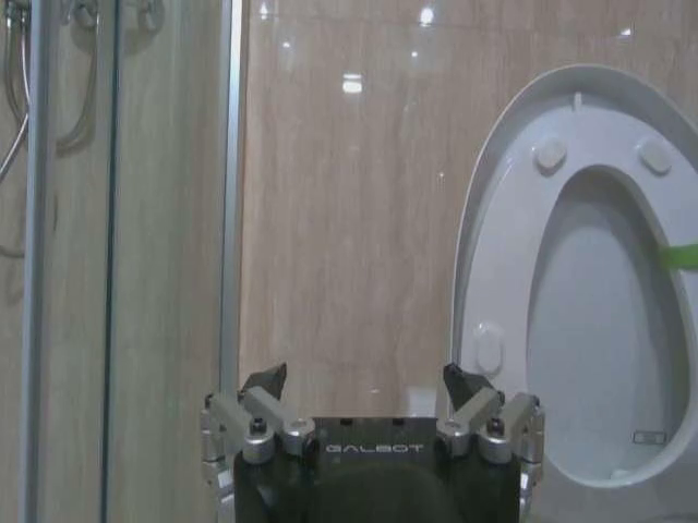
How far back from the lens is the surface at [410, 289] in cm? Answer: 81 cm
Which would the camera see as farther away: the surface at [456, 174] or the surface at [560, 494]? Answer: The surface at [456, 174]
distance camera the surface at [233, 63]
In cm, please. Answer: 78 cm
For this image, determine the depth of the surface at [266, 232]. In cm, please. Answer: 81 cm
